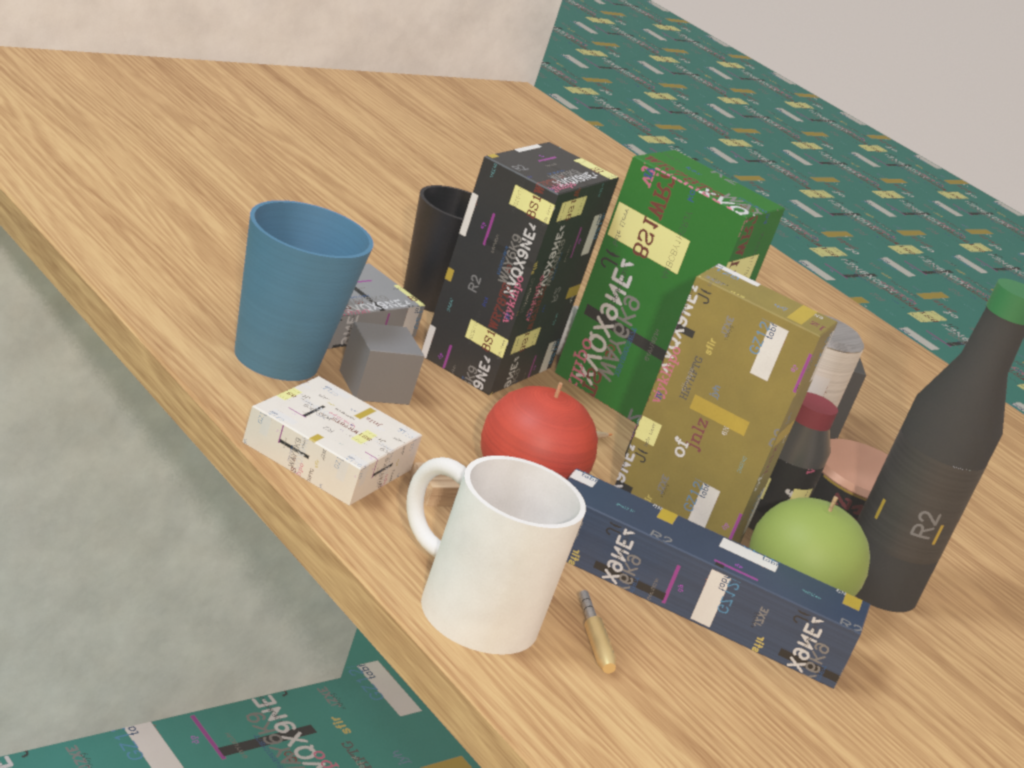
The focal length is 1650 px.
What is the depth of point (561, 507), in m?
0.942
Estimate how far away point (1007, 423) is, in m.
1.472
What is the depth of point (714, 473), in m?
1.073
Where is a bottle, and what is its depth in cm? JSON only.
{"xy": [940, 457], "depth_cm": 105.5}
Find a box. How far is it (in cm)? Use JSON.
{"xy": [715, 582], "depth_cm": 100.2}
